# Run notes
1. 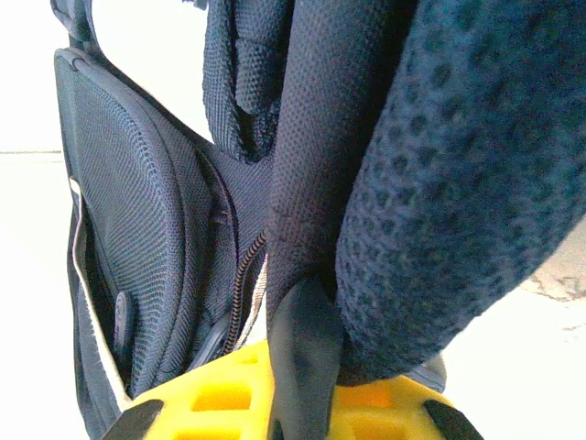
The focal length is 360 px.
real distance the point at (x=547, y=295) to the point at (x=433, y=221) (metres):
0.063
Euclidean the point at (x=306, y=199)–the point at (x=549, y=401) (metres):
0.089
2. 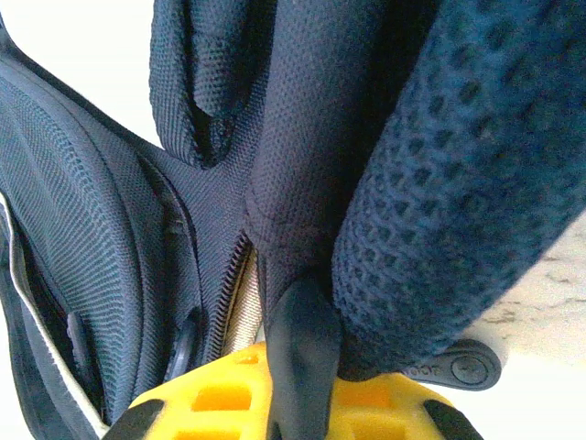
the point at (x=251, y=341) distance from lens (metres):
0.113
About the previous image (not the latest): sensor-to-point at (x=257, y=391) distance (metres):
0.068
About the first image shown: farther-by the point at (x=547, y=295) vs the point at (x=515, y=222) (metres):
0.043
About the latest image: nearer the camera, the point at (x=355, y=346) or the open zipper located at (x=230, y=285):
point at (x=355, y=346)
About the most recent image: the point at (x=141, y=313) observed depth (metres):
0.134
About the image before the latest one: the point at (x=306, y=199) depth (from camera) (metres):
0.065
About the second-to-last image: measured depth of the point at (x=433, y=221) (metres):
0.052
